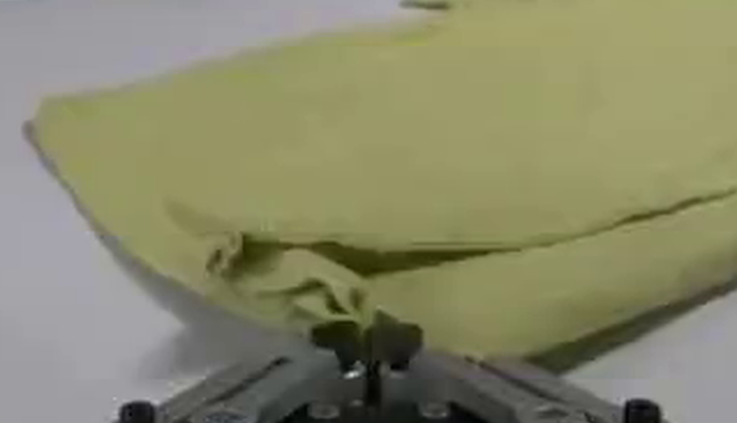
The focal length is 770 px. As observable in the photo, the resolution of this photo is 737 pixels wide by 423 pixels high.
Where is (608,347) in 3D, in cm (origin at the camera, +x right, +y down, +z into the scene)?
(7.9, 4.5, 26.3)

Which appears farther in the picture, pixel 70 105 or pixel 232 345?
pixel 70 105

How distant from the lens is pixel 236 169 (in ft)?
1.181

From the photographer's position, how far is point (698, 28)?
19.61 inches

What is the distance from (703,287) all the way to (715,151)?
0.352 ft

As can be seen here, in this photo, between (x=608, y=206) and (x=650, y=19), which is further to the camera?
(x=650, y=19)

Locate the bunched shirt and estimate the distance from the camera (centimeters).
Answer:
(571, 130), 39.1 centimeters

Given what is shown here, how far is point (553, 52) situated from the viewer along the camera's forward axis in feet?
1.532

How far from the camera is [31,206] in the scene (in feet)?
1.110

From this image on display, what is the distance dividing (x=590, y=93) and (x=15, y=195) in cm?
30.3

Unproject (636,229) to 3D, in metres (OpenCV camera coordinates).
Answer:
(0.108, 0.007, 0.318)

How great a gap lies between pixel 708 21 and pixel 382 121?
25.1cm

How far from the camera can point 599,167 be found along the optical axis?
36.1cm

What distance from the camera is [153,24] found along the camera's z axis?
0.531 m

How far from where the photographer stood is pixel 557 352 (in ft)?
0.840

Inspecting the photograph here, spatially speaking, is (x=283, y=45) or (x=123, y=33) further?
(x=123, y=33)

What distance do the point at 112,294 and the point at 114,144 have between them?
0.377 ft

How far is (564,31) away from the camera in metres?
0.491
